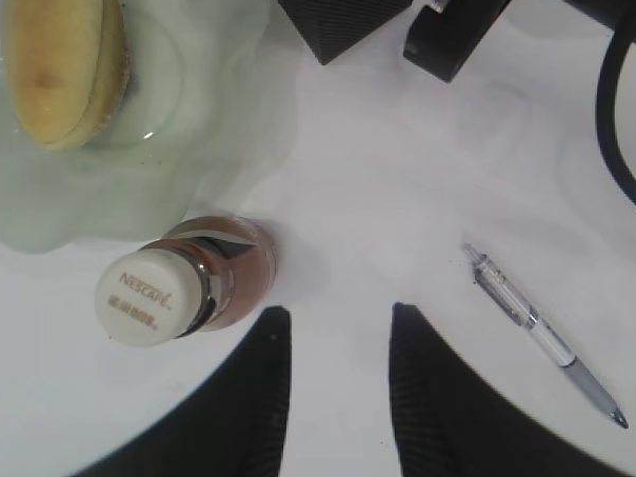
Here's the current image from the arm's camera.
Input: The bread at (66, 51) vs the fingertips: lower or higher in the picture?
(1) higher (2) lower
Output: 1
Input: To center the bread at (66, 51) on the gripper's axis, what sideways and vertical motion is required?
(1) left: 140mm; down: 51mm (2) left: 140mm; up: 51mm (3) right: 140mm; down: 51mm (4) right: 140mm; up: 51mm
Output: 2
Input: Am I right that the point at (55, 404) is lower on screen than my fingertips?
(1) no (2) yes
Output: 2
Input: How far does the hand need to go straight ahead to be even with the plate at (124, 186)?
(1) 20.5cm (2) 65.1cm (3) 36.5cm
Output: 1
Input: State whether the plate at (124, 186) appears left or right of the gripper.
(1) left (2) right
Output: 1
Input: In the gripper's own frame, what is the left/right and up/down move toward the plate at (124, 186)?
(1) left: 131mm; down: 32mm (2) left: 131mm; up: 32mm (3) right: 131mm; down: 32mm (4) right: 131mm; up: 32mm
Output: 1
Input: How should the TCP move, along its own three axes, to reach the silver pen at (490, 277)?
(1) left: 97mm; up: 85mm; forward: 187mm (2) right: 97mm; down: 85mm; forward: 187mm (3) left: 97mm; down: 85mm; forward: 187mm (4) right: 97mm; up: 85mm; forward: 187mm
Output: 2
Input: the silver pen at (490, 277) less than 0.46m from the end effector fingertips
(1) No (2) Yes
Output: 2
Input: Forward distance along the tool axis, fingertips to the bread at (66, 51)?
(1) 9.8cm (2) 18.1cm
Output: 2
